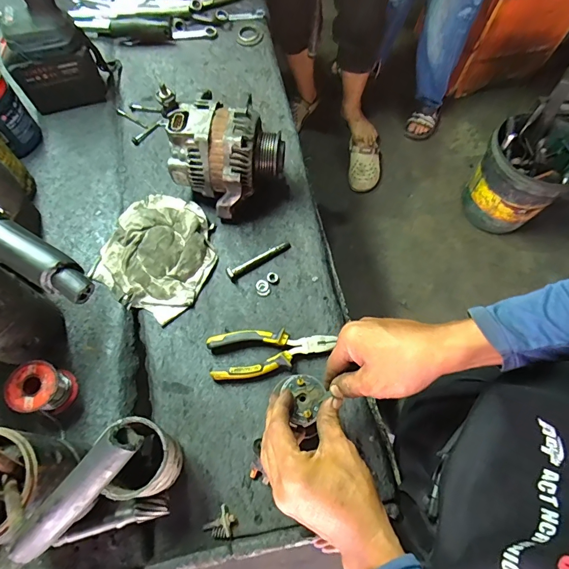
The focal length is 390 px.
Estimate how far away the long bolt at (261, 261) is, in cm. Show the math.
Endpoints: (228, 278), (288, 242)
True size ≈ 9.9 cm
Apparent size = √((288 − 228)² + (278 − 242)²) = 70 px
Distance = focal length × true size / apparent size = 390 × 9.9 / 70 = 55.2 cm
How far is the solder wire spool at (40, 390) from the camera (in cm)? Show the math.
Endpoints: (3, 387), (78, 387)
True size ≈ 8.5 cm
Apparent size = 78 − 3 = 75 px
Distance = focal length × true size / apparent size = 390 × 8.5 / 75 = 44.2 cm
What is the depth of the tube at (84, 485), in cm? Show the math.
Endpoints: (132, 429), (14, 563)
True size ≈ 8.7 cm
Apparent size = √((132 − 14)² + (563 − 429)²) = 179 px
Distance = focal length × true size / apparent size = 390 × 8.7 / 179 = 19.0 cm
